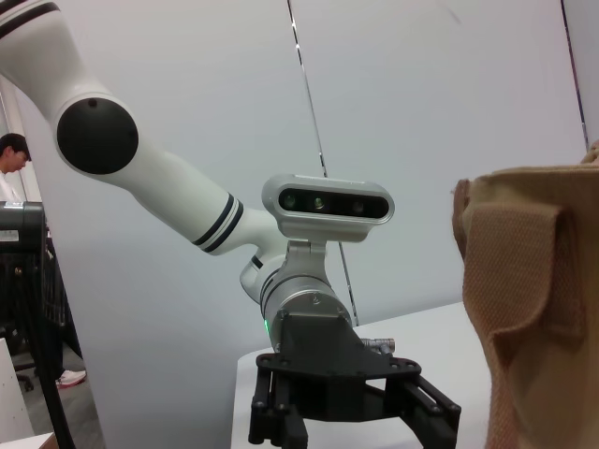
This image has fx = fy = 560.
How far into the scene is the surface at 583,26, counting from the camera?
about 84.1cm
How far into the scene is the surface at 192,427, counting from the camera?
about 83.8cm
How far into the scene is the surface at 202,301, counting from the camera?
about 82.8cm
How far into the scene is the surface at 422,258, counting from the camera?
about 87.3cm
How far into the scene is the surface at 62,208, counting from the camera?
about 79.0cm
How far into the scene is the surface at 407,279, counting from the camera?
about 87.2cm
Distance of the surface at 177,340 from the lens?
about 82.5cm
